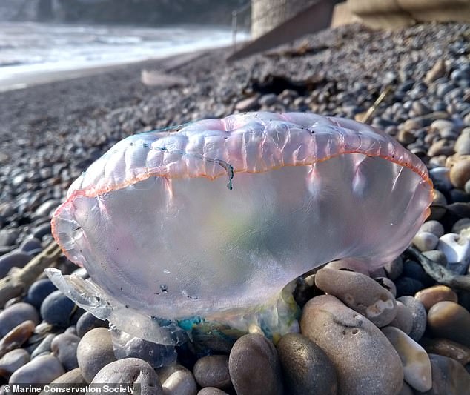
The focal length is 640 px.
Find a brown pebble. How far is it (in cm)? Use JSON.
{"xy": [352, 347], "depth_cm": 30.4}
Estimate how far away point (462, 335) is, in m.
0.340
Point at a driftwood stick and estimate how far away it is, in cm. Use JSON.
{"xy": [440, 271], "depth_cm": 37.8}
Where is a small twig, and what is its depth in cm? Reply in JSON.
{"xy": [376, 104], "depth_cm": 61.5}
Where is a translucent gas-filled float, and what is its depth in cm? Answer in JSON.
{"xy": [232, 218], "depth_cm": 31.2}
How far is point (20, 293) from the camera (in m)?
0.447
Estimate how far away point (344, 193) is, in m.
0.324
